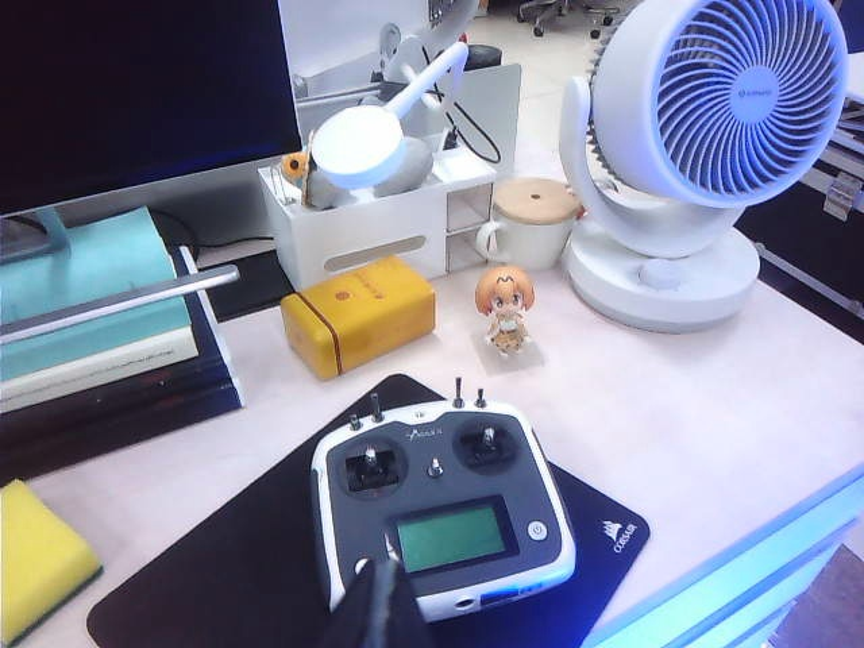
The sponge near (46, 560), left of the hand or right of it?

left

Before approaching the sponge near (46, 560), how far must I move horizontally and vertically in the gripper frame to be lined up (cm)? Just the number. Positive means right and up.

(-26, -26)

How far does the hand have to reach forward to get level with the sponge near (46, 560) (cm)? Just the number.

22

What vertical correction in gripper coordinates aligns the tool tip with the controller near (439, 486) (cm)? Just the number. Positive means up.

-23

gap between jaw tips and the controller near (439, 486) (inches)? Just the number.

14

